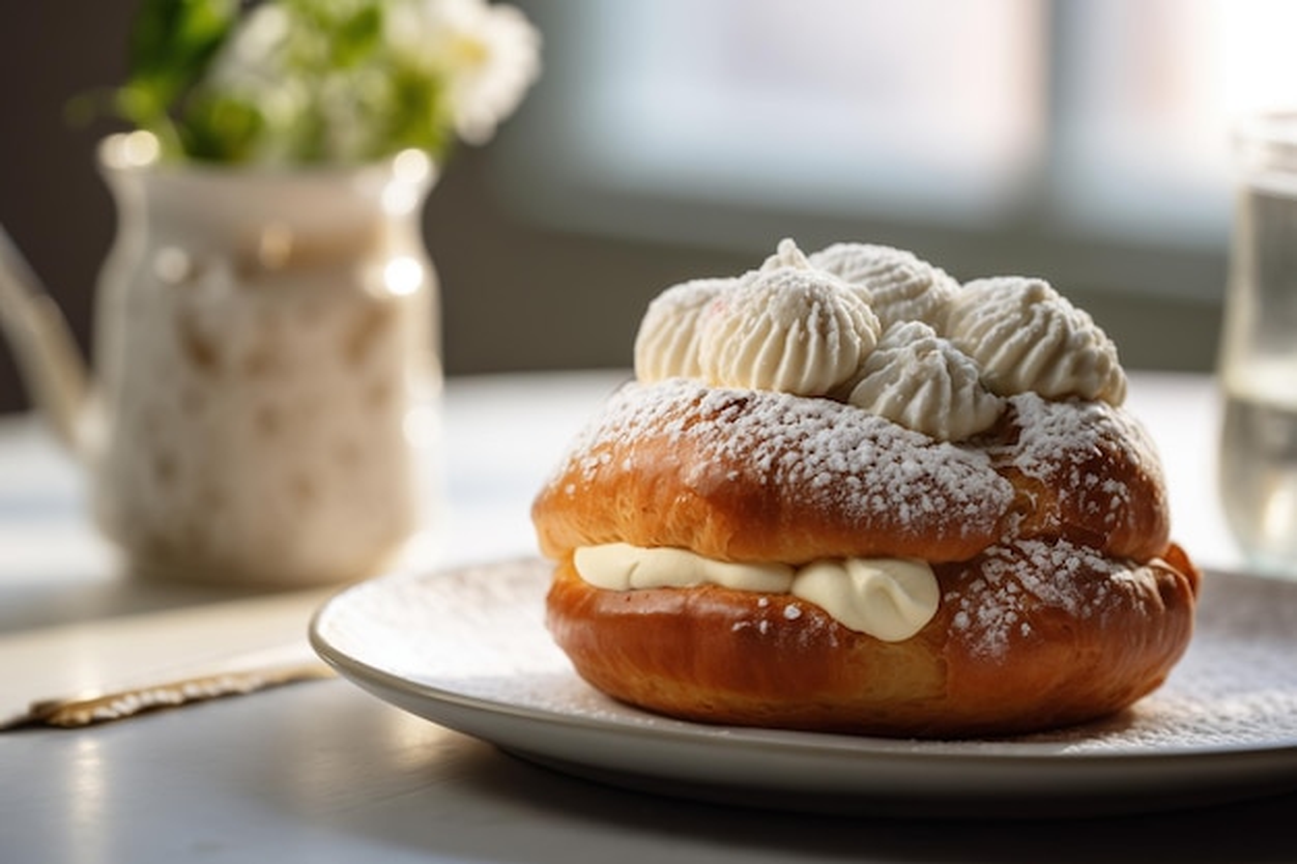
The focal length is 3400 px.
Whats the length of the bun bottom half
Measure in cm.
9.8
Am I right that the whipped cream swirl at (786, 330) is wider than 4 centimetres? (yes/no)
No.
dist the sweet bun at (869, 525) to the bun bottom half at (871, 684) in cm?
2.5
